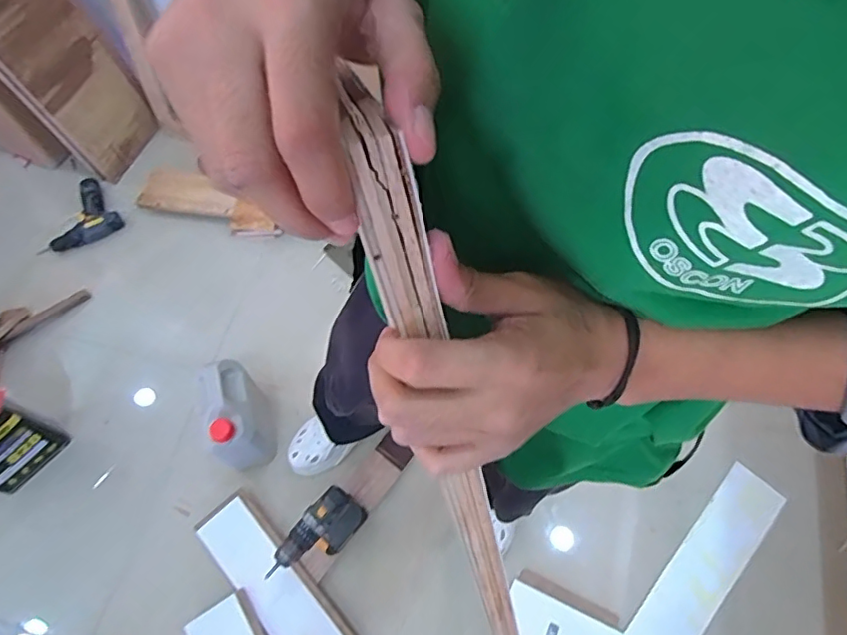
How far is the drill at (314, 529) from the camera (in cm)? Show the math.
Edge pixels: (341, 489), (265, 579)
Physical size ≈ 22.7 cm
Apparent size = √((341 − 265)² + (579 − 489)²) = 118 px
Focal length ≈ 560 px
Depth = focal length × physical size / apparent size = 560 × 22.7 / 118 = 107.7 cm
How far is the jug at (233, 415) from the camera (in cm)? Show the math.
Edge pixels: (221, 360), (251, 469)
Physical size ≈ 23.8 cm
Apparent size = √((251 − 221)² + (469 − 360)²) = 113 px
Depth = focal length × physical size / apparent size = 560 × 23.8 / 113 = 117.9 cm
